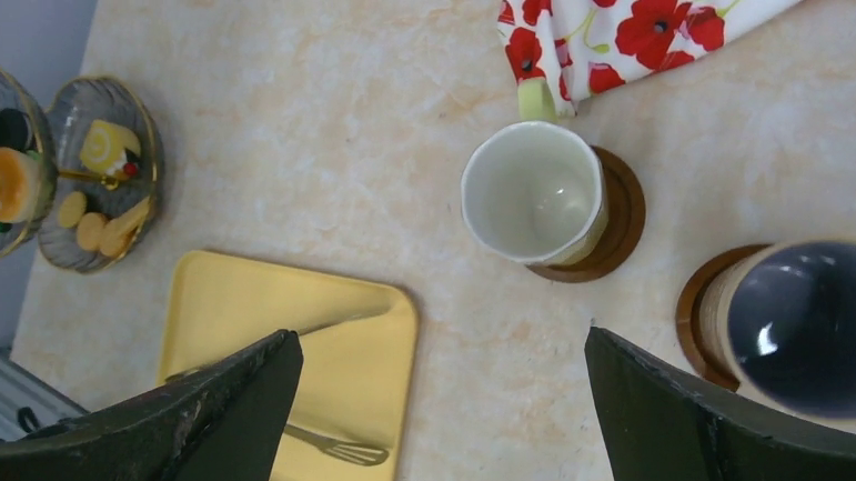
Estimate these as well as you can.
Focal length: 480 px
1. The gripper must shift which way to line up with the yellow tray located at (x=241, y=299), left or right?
Left.
